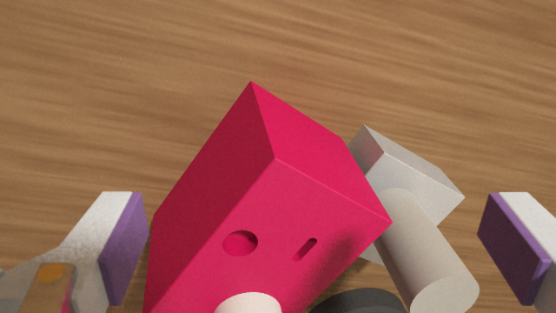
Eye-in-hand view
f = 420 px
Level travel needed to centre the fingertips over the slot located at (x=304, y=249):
60 mm
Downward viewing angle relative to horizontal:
56°
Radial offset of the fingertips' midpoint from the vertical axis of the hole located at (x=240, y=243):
54 mm
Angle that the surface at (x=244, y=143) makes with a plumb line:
0°
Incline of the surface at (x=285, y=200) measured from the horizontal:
0°
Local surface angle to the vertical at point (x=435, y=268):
0°
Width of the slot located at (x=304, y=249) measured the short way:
4 mm
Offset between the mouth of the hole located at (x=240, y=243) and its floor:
8 mm
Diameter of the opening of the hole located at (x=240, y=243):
15 mm
